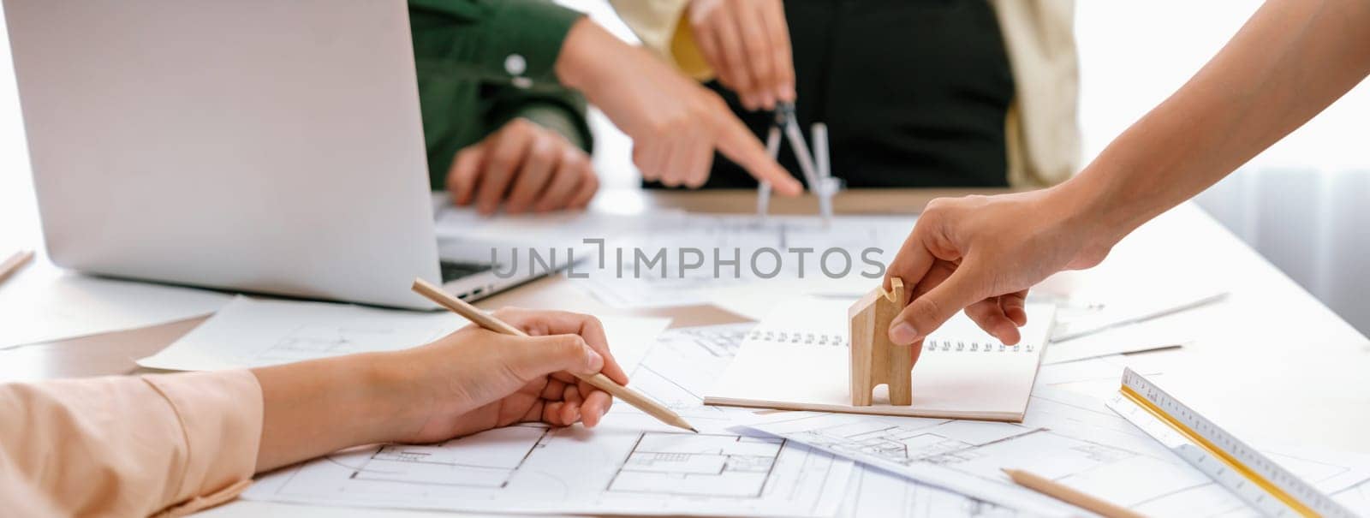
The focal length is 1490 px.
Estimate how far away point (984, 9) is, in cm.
155.1
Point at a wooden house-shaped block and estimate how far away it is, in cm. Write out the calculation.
Pixel: (878, 347)
Edges: (877, 287), (890, 403)
Size in pixels = √((890 − 877)² + (403 − 287)²) = 117 px
Actual size ≈ 6.6 cm
Depth = focal length × actual size / size in pixels = 1490 × 6.6 / 117 = 84.1 cm
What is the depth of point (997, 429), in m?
0.811
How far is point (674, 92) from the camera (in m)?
1.282
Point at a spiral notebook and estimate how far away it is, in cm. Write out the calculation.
Pixel: (940, 372)
Edges: (732, 363), (1036, 369)
Size in pixels = √((1036 − 732)² + (369 − 363)²) = 304 px
Actual size ≈ 18.4 cm
Depth = focal length × actual size / size in pixels = 1490 × 18.4 / 304 = 90.2 cm
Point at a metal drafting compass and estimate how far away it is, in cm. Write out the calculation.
Pixel: (805, 159)
Edges: (781, 103), (824, 223)
Size in pixels = √((824 − 781)² + (223 − 103)²) = 127 px
Actual size ≈ 11.7 cm
Depth = focal length × actual size / size in pixels = 1490 × 11.7 / 127 = 137.3 cm
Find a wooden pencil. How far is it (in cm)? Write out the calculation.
Pixel: (513, 330)
Edges: (414, 281), (696, 431)
Size in pixels = √((696 − 414)² + (431 − 281)²) = 319 px
Actual size ≈ 17.6 cm
Depth = focal length × actual size / size in pixels = 1490 × 17.6 / 319 = 82.2 cm
